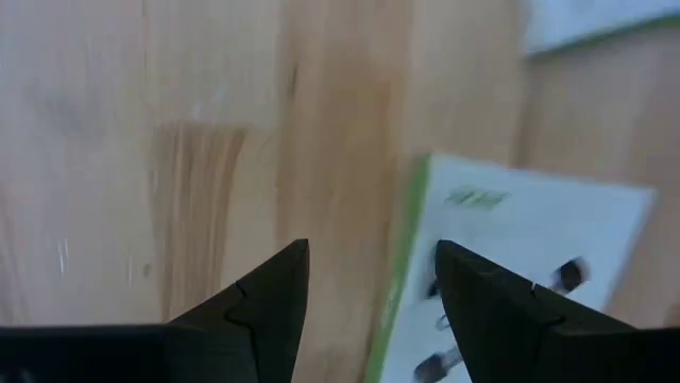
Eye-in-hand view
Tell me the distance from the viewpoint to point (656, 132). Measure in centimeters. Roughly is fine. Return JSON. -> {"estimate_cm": 17}
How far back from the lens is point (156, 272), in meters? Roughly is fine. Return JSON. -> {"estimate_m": 0.16}
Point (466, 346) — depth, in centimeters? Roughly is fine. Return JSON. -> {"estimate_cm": 9}
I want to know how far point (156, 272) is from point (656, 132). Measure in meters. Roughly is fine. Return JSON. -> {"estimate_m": 0.25}
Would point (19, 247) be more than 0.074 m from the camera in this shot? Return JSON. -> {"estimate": true}
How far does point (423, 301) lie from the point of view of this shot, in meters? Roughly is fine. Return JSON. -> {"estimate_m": 0.17}
